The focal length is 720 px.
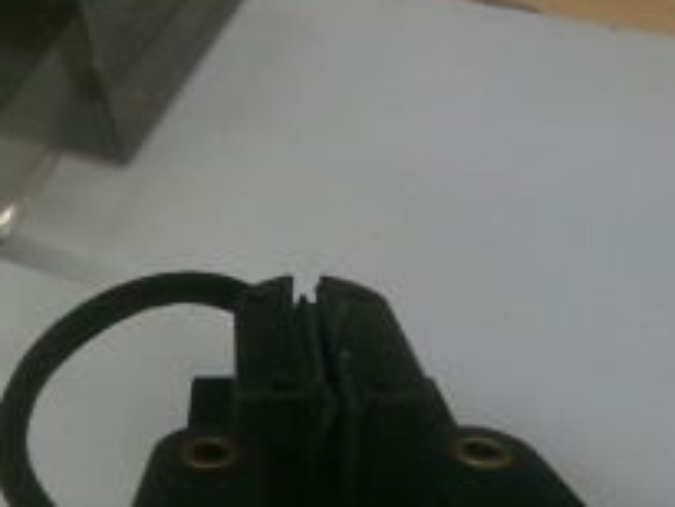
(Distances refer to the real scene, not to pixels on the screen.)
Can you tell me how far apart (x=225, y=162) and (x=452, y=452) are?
224 millimetres

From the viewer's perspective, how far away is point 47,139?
9.20 inches

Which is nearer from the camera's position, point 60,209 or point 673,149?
point 60,209

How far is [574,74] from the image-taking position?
0.320m

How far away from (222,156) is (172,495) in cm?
23.3

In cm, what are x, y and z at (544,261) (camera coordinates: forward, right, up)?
(26.1, 7.0, -0.3)

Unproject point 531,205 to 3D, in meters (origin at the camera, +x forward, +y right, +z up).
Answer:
(0.276, 0.069, 0.017)

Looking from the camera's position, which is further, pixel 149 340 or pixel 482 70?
pixel 482 70

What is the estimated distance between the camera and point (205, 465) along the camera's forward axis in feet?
0.227

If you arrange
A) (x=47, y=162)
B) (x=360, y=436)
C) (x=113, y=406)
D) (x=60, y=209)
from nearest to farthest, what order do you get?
(x=360, y=436) → (x=113, y=406) → (x=47, y=162) → (x=60, y=209)

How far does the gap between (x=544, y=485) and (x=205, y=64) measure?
0.927 ft

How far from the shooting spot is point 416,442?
0.258 feet

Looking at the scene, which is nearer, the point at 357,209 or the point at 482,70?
the point at 357,209

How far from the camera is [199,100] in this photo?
30.5cm

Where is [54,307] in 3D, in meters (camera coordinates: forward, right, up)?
(0.239, -0.099, -0.019)

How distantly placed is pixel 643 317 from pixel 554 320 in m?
0.028

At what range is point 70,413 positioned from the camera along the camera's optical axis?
0.215m

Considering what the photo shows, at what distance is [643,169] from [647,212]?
0.021 metres

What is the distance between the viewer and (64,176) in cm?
27.6

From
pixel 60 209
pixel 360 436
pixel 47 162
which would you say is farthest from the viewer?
pixel 60 209

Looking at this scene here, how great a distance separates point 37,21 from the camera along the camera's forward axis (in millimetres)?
234

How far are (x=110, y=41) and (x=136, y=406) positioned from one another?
0.126 m

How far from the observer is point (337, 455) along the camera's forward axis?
0.083 meters
